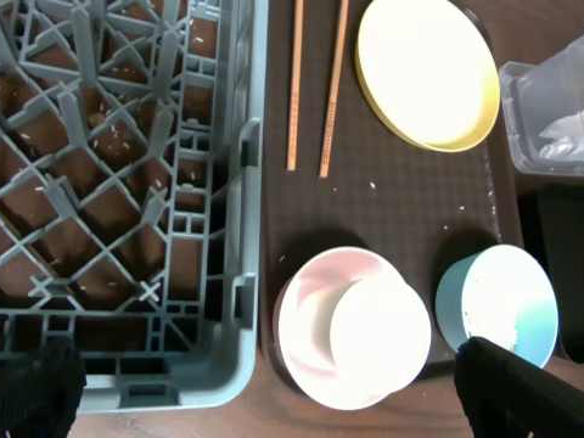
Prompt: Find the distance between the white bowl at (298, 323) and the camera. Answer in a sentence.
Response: The range from the camera to the white bowl at (298, 323) is 28.0 cm.

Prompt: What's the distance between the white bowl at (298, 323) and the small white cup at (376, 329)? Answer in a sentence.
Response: The direct distance between the white bowl at (298, 323) and the small white cup at (376, 329) works out to 5.4 cm.

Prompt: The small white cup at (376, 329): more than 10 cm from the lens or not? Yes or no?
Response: Yes

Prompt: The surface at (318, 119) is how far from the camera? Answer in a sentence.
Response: The depth of the surface at (318, 119) is 37.6 cm.

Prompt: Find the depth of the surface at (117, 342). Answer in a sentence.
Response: The surface at (117, 342) is at a depth of 27.0 cm.

